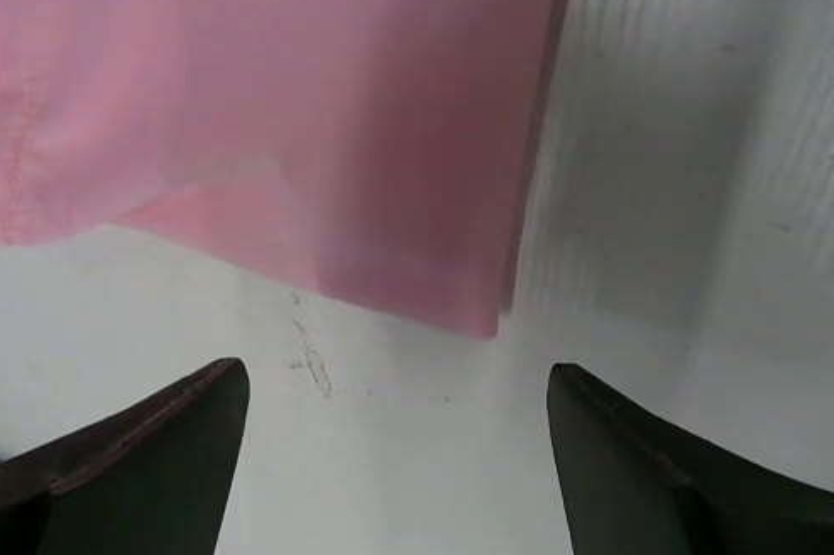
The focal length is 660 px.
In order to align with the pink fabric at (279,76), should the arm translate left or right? It's left for the pink fabric.
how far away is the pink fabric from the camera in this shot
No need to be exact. Estimated at 7 inches.
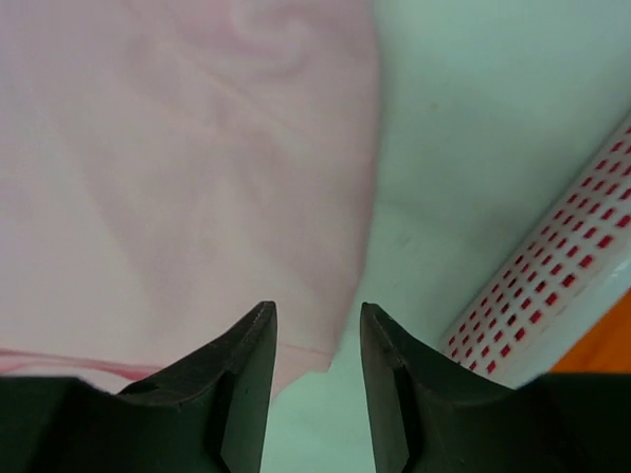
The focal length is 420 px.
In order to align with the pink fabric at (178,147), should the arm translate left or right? It's left for the pink fabric at (178,147).
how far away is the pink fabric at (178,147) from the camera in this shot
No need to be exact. Estimated at 9 inches.
